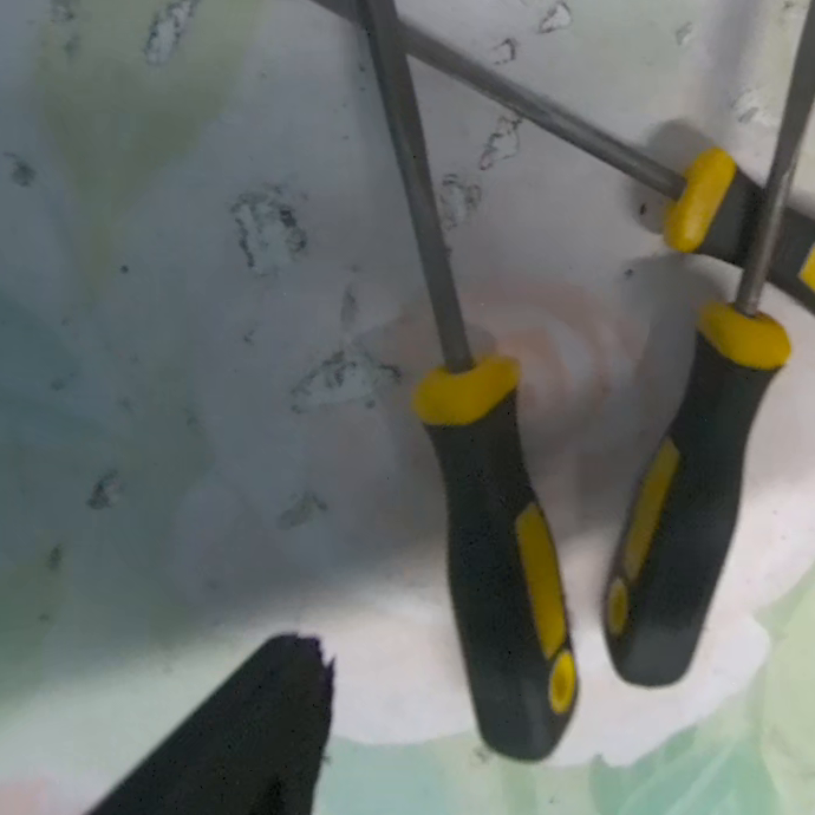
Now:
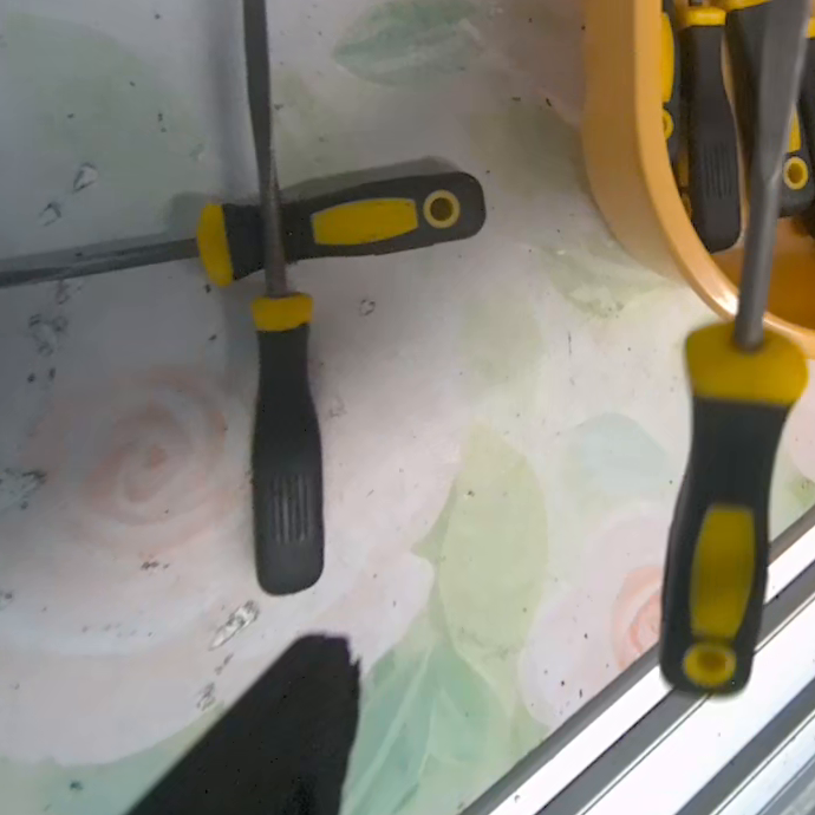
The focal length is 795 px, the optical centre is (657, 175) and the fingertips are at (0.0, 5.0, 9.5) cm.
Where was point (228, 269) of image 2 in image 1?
[697, 238]
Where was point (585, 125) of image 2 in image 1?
out of view
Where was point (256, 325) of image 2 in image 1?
[705, 330]
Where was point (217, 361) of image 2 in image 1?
[626, 309]
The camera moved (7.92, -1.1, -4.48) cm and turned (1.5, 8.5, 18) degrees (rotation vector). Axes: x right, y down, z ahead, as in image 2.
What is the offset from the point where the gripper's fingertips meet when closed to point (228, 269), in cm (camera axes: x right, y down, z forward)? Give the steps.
In image 1: (697, 238)
Lens distortion: small
Without the rotation = (697, 238) rotated by (-1.5, -8.5, -18) degrees = (602, 262)
Parallax in x = 602 - 228 = 374 px
Pixels from centre = 602 - 657 = -55 px
Depth = (focal length * move right - pixels from centre * move ahead) / parallax = (795 * 7.92 - (-55) * (-4.48)) / 374 = (6296.4 - 246.4) / 374 = 6050 / 374 = 16.2 cm
Right of the camera = (x - centre x) * depth / focal length = (228 - 657) * 16.2 / 795 = -8.7 cm
Down from the camera = (y - centre y) * depth / focal length = (269 - 175) * 16.2 / 795 = 1.9 cm
Offset = (right, down, depth) - fingertips = (-8.7, 1.9, 16.2) - (0.0, 5.0, 9.5) = (-8.7, -3.1, 6.7) cm
Is that point where the fingertips would close? no
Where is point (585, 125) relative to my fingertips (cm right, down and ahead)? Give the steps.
In image 1: out of view, so can't triangulate
Depth by eye ≈ 20.2 cm
Right of the camera = (x - centre x) * depth / focal length = (585 - 657) * 20.2 / 795 = -1.8 cm
Down from the camera = (y - centre y) * depth / focal length = (125 - 175) * 20.2 / 795 = -1.3 cm
Offset = (right, down, depth) - fingertips = (-1.8, -1.3, 20.2) - (0.0, 5.0, 9.5) = (-1.8, -6.3, 10.7) cm
Is that point where the fingertips would close? no
